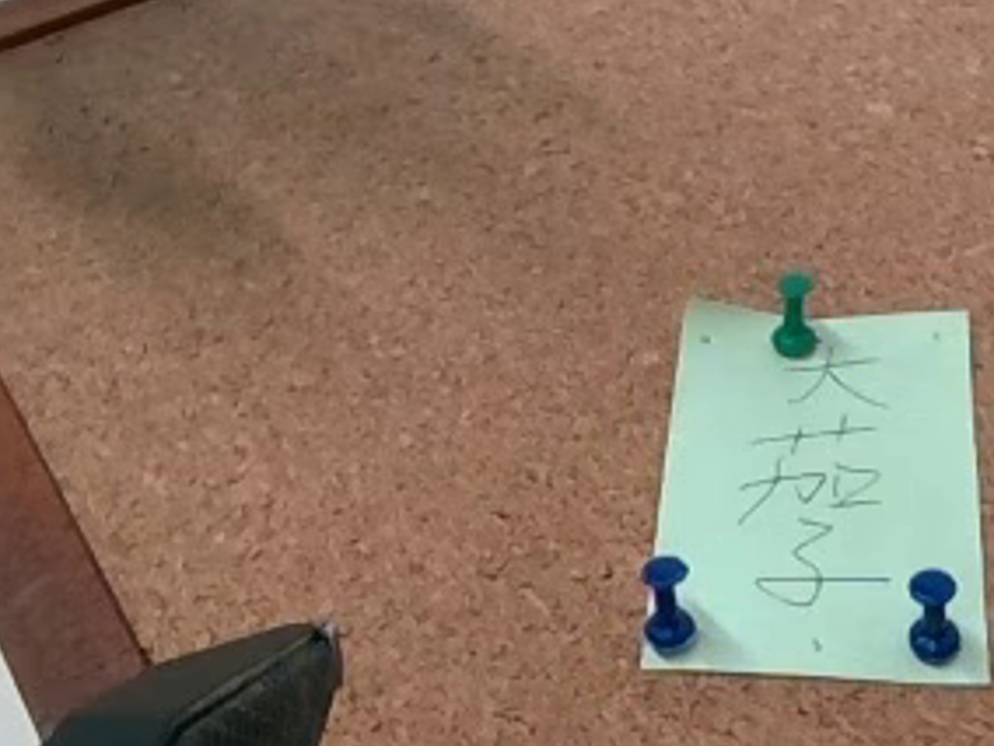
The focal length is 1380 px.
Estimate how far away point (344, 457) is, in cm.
22.7
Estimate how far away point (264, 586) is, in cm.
21.1
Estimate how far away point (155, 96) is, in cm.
29.7
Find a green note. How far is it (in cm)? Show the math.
Pixel: (813, 502)
Edges: (664, 489), (982, 498)
Apparent span = sqrt((982 - 664)^2 + (498 - 489)^2) = 318 px
Actual span ≈ 5.0 cm
Distance from the camera = focal length * actual span / apparent span = 1380 * 5.0 / 318 = 21.7 cm
